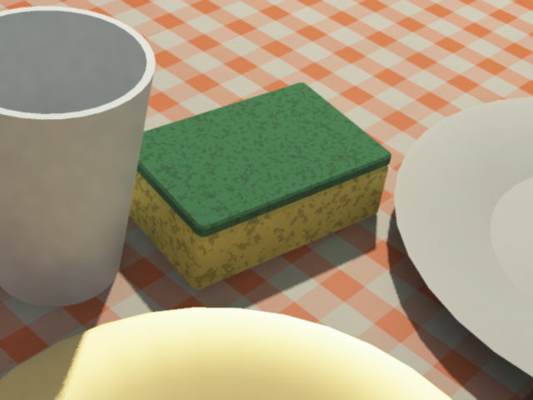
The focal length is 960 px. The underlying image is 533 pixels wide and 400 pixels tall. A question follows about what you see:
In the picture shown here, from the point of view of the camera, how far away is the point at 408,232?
418 millimetres

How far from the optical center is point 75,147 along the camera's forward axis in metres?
0.33

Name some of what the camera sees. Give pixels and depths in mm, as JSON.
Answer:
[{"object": "sponge", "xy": [254, 182], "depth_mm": 403}]

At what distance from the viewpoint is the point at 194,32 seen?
56.3 centimetres

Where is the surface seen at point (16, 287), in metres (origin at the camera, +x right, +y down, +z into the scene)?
(-0.099, 0.035, 0.380)

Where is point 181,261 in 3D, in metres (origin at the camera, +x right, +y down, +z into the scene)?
(-0.036, 0.026, 0.400)

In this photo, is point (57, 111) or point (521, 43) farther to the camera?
point (521, 43)

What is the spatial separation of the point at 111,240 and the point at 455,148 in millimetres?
189

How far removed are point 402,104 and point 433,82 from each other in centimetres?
3.3

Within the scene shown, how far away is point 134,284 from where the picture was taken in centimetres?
40.0

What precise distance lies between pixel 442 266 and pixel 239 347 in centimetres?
10.1

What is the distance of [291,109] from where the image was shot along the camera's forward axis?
17.61 inches

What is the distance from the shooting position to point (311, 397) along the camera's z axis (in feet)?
1.15

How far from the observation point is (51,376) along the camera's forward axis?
339mm

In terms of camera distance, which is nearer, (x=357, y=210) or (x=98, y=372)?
(x=98, y=372)

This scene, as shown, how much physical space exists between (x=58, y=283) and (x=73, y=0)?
0.26 m

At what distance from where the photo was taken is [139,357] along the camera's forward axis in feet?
1.16

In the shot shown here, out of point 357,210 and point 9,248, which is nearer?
point 9,248
